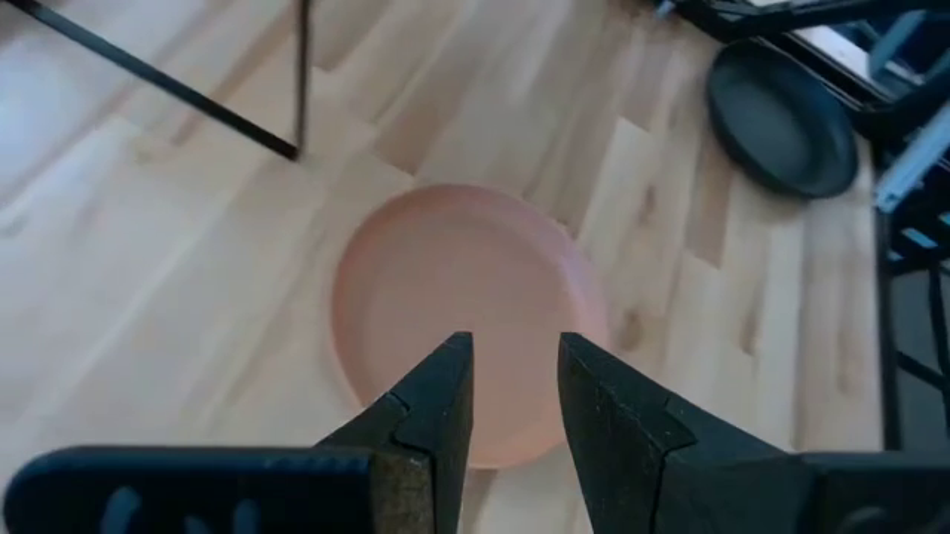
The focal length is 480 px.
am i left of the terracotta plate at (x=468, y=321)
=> no
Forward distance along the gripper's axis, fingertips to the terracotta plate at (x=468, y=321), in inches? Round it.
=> 8 in from the fingertips.
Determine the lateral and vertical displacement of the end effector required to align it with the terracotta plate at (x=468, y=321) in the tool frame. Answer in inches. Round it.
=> Go 1 in left and 3 in down.
